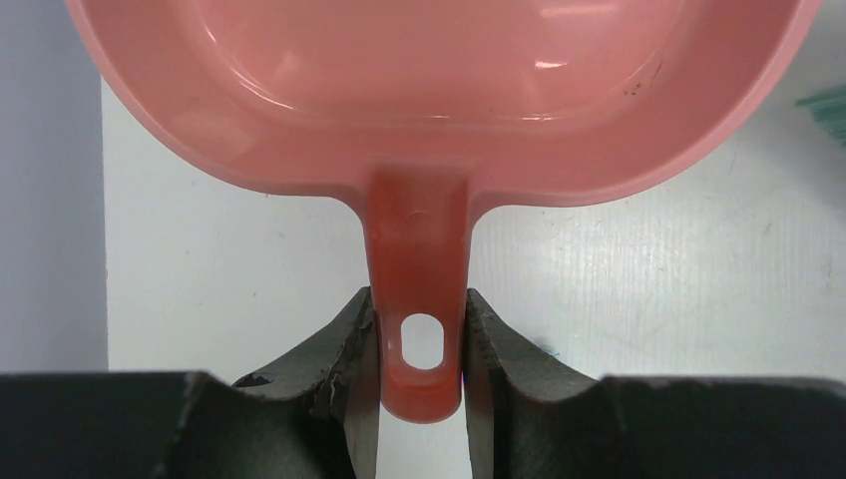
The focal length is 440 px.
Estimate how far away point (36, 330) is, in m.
0.371
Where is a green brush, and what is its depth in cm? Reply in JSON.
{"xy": [823, 104], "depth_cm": 27.2}
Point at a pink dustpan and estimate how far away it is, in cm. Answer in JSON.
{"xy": [433, 110], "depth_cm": 12.5}
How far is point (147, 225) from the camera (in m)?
0.380
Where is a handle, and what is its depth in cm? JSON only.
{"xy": [415, 212], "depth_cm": 11.3}
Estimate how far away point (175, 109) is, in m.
0.103
